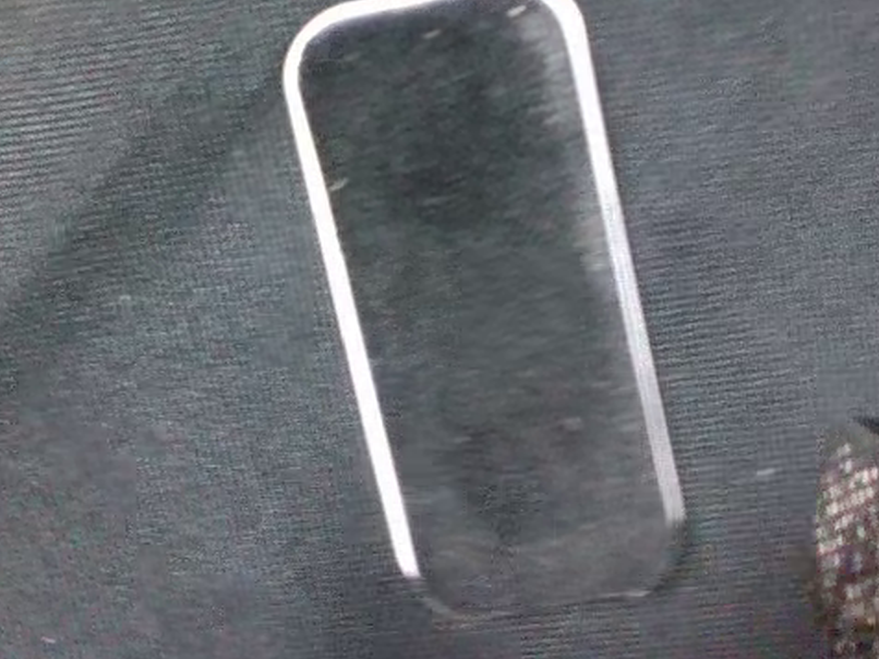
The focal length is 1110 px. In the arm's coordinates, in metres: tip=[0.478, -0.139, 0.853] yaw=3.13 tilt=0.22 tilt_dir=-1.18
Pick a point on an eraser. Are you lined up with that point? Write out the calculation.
Eraser: at (482, 287)
Where the gripper would land: (408, 270)
Offset right in the picture ~ 0.016 m
Offset up in the picture ~ -0.004 m
Picture right, in the arm's axes = (cos(yaw), sin(yaw)) = (cos(3.13), sin(3.13)) = (-1.000, 0.012)
Picture up, in the arm's axes = (-sin(yaw), cos(yaw)) = (-0.012, -1.000)
Move = offset right * picture right + offset up * picture up = 0.016 * (-1.000, 0.012) + (-0.004) * (-0.012, -1.000) = (-0.016, 0.004) m
Goal = tip + move = (0.478, -0.139) + (-0.016, 0.004) = (0.462, -0.135) m
Length of the move = sqrt((-0.016)**2 + 0.004**2) = 0.016 m
Lined up (within 0.02 m)? 0.016 < 0.02, so yes
